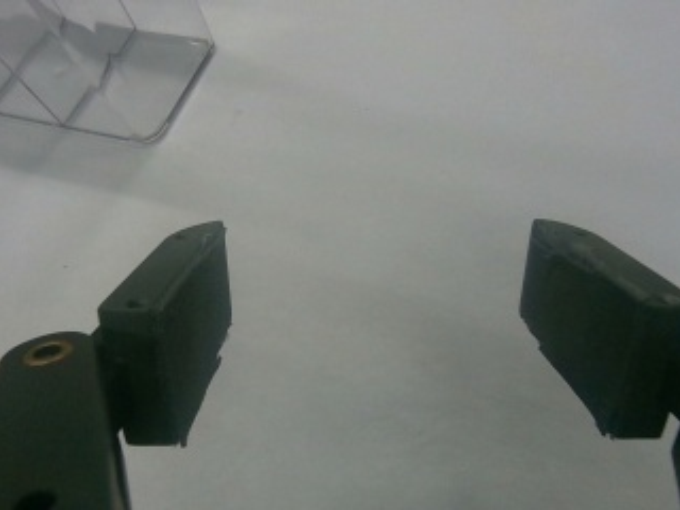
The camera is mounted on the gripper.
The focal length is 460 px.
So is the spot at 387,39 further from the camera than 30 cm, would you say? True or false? False.
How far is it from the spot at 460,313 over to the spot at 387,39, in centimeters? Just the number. 12.0
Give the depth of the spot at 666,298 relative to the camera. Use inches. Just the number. 2.6
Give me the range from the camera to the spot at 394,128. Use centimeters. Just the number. 16.7
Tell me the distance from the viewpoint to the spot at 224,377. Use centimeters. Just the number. 13.2
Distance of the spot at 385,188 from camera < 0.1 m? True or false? False.
